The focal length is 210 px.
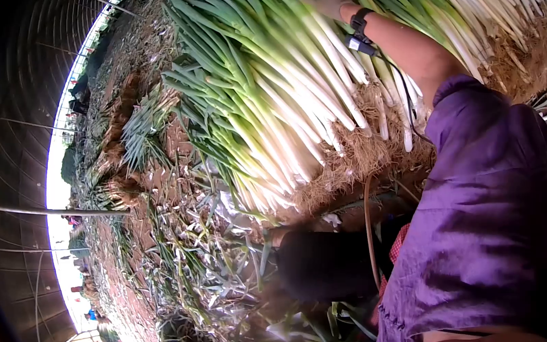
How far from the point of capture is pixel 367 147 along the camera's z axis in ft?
1.570

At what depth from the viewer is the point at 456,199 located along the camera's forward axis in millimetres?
140

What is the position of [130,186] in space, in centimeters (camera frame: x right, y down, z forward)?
(-171.2, 18.2, 207.8)

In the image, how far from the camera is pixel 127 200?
2.014m

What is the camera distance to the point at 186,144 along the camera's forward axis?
163.4 centimetres

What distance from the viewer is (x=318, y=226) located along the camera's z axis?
911mm

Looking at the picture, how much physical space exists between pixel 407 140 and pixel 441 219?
1.613ft

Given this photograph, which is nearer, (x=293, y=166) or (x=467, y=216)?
(x=467, y=216)

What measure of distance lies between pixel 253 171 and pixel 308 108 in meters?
0.368

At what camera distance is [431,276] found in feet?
0.504

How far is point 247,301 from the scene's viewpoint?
46.90 inches

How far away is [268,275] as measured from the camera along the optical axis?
1082 millimetres

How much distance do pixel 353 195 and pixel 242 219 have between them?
0.643 m

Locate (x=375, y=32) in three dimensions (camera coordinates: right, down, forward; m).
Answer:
(0.175, -0.248, 0.282)

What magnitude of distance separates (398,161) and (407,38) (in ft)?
1.647

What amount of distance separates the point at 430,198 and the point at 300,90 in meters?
0.441

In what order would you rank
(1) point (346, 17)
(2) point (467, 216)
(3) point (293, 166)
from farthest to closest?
1. (3) point (293, 166)
2. (1) point (346, 17)
3. (2) point (467, 216)

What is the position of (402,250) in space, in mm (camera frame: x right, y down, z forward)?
(168, 108, 226)

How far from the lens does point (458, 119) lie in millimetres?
147

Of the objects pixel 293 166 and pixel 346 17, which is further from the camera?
pixel 293 166

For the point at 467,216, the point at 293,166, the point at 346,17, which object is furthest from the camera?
the point at 293,166

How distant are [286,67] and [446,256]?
51.4 cm
